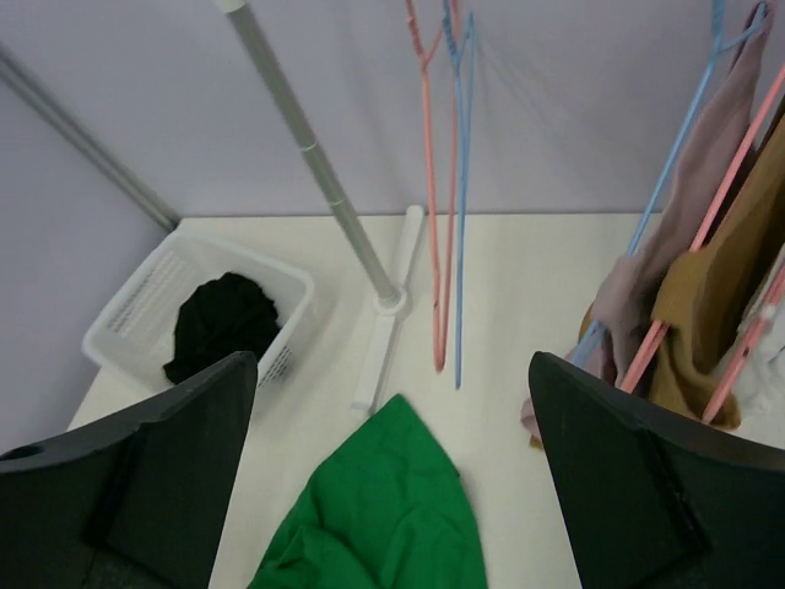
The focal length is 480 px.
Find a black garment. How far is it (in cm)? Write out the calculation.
Pixel: (227, 318)
Edges: (174, 336), (273, 307)
Size in the image = √((273 - 174)² + (336 - 307)²) = 103 px
Real size ≈ 17.8 cm
Depth = focal length · real size / size in the image = 480 · 17.8 / 103 = 83.0 cm
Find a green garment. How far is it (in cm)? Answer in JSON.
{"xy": [383, 518], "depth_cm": 58.7}
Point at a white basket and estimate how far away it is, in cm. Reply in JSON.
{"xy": [129, 340], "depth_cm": 81.4}
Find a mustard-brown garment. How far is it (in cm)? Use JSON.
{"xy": [709, 282], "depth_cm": 29.8}
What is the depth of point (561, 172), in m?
0.681
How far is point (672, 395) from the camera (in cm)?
37.9
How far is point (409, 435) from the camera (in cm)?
63.3
